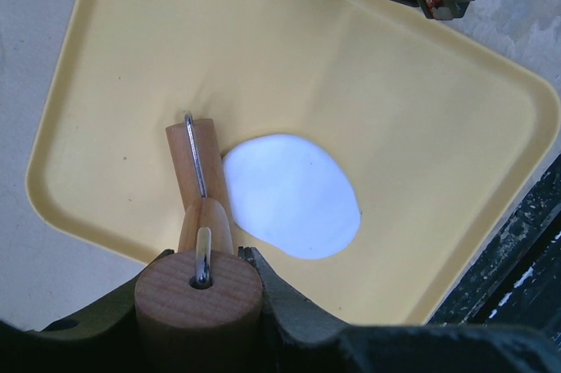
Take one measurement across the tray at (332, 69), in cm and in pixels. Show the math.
Real span ~ 32.6 cm
Edge pixels: (55, 70), (509, 202)
Apparent span = sqrt((509 - 55)**2 + (202 - 70)**2) = 473 px
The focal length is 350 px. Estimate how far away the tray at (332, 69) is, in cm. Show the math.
Distance = focal length * real span / apparent span = 350 * 32.6 / 473 = 24.1 cm
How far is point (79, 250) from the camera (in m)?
0.26
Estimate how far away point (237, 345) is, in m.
0.09
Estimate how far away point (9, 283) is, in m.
0.27
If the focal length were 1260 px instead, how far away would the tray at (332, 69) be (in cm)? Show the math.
Distance = focal length * real span / apparent span = 1260 * 32.6 / 473 = 86.8 cm
